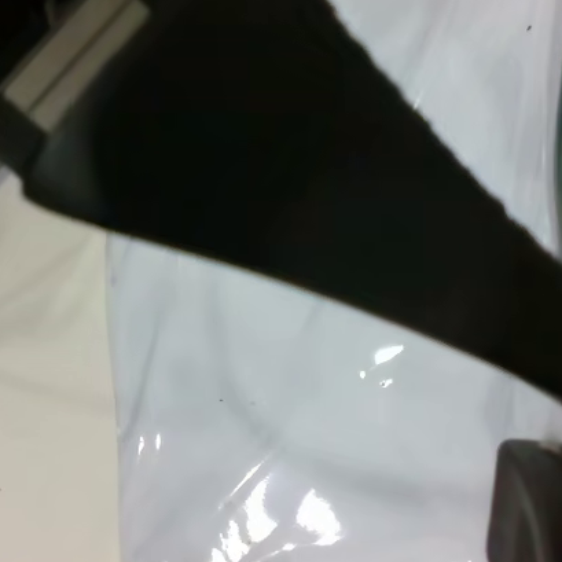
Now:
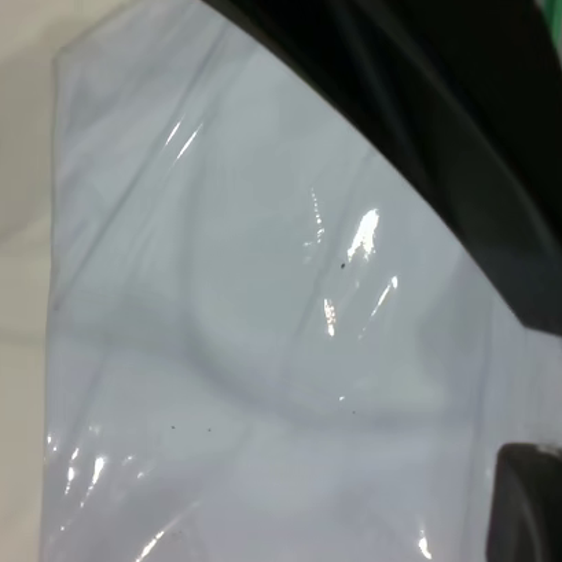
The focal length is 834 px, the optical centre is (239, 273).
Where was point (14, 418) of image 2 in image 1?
[91, 433]
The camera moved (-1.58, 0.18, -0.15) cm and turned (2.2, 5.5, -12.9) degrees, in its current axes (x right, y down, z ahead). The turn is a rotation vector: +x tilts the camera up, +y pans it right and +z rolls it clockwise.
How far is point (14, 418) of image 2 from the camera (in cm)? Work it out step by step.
In image 1: (91, 433)
Lens distortion: small
Without the rotation = (91, 433) rotated by (-2.2, -5.5, 12.9) degrees = (-31, 423)
Disparity in x = -31 − 14 = -45 px
Pixels from centre = -31 − 239 = -270 px
Depth = (focal length × move right − pixels from centre × move ahead) ÷ disparity = (834 × (-1.58) − (-270) × (-0.15)) ÷ (-45) = (-1317.72 − 40.5) ÷ (-45) = -1358.22 ÷ (-45) = 30.2 cm
